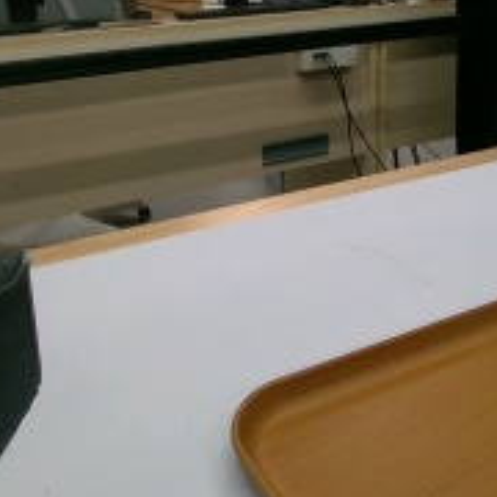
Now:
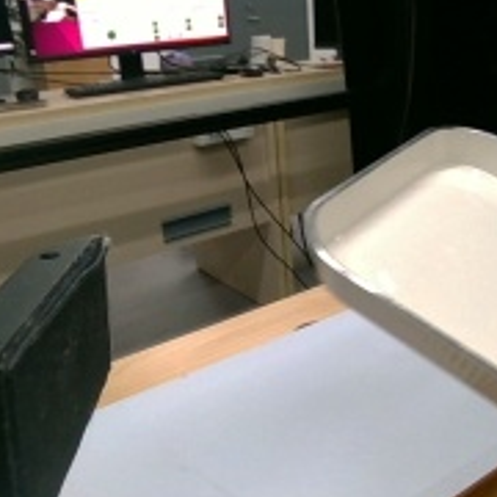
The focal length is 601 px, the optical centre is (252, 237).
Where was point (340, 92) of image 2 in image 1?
[451, 16]
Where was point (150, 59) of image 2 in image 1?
out of view
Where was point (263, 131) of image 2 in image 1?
[366, 61]
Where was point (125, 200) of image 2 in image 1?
[229, 120]
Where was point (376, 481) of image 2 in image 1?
out of view
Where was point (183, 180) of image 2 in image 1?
[285, 105]
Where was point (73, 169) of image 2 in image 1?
[183, 86]
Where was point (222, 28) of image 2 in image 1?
out of view
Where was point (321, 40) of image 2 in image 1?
out of view
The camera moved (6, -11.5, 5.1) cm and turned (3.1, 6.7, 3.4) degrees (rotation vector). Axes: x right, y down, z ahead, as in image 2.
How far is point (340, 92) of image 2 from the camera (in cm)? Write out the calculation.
Same point in image 1: (451, 16)
Lens distortion: small
Corrected for the turn = (451, 16) rotated by (-3.1, -6.7, -3.4) degrees = (361, 49)
Parallax in y = 49 − 92 = -43 px
Pixels from centre = 49 − 237 = -188 px
Depth = (focal length × move down − pixels from centre × move ahead) / parallax = (601 × (-11.5) − (-188) × 5.1) / (-43) = (-6911.5 − (-958.8)) / (-43) = -5952.7 / (-43) = 138.4 cm
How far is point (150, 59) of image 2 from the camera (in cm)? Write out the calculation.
Same point in image 1: out of view, so can't triangulate
Estimated depth ≈ 182.6 cm
